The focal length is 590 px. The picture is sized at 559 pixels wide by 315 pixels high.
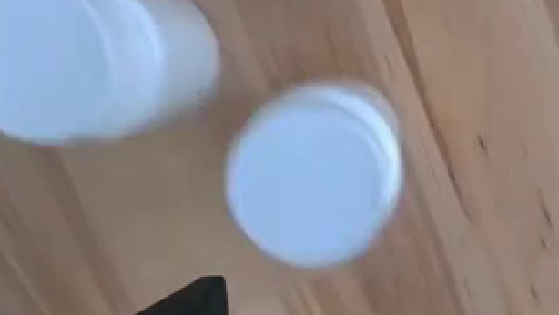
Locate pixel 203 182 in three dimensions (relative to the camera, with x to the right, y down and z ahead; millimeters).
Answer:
(-25, 9, 207)

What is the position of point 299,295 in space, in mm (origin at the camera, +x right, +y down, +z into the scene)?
(8, 49, 208)

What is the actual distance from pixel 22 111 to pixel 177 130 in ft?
0.239

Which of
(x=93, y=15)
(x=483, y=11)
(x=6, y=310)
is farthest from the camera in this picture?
(x=6, y=310)

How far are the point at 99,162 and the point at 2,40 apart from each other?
0.274 ft

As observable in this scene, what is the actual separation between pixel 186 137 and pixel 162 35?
0.187 feet

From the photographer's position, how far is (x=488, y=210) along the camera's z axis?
190mm

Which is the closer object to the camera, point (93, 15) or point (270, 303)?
point (93, 15)

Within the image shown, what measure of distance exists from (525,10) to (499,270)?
0.086 m

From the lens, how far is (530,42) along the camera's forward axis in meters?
0.179

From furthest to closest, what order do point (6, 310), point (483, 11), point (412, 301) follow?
point (6, 310) > point (412, 301) > point (483, 11)

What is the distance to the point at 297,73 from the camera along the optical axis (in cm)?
19.4

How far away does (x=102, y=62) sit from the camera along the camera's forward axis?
13.1 cm

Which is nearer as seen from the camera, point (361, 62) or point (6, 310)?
point (361, 62)

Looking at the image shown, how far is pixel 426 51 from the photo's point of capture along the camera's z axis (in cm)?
18.5

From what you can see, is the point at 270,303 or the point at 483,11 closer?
the point at 483,11

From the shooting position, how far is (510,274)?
192 mm

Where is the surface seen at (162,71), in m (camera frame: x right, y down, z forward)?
(-0.028, -0.021, 0.152)

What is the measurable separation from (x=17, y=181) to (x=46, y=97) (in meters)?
0.098

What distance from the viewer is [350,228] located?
0.126 metres

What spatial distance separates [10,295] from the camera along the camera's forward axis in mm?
229

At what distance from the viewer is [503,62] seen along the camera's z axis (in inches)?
7.14

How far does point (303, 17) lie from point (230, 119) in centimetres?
4.1
